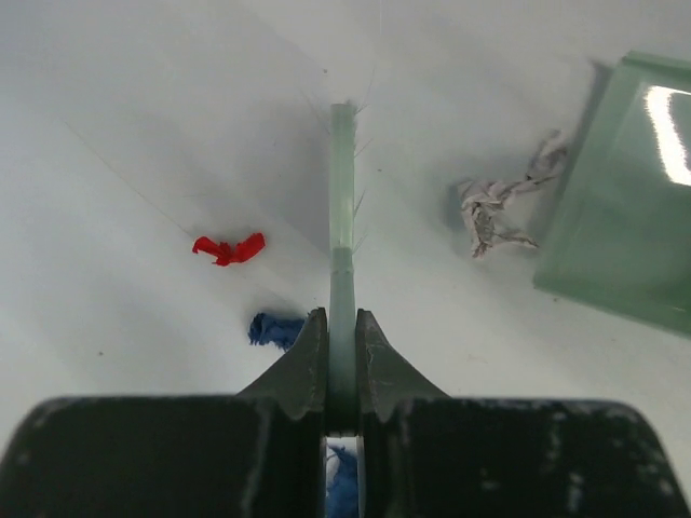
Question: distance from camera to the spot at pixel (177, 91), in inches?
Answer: That's 11.6 inches.

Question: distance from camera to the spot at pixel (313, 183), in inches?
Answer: That's 11.5 inches.

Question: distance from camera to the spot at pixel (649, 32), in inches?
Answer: That's 9.4 inches.

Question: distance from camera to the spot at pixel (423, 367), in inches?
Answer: That's 12.3 inches.

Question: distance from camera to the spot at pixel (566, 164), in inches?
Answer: That's 10.3 inches.

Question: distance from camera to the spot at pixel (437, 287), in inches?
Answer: That's 11.6 inches.

